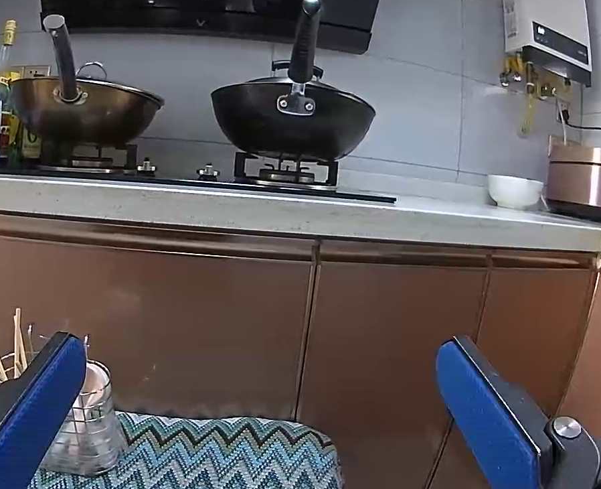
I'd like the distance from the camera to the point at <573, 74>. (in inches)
That's 42.3 in.
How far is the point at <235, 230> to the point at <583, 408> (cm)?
Straight line: 78.1 cm.
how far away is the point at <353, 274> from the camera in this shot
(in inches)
It's about 22.3 in away.
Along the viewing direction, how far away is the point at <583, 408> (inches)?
Depth: 26.0 in.
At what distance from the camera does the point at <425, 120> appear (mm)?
That's 1136 mm.
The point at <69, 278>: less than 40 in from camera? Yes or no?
Yes.
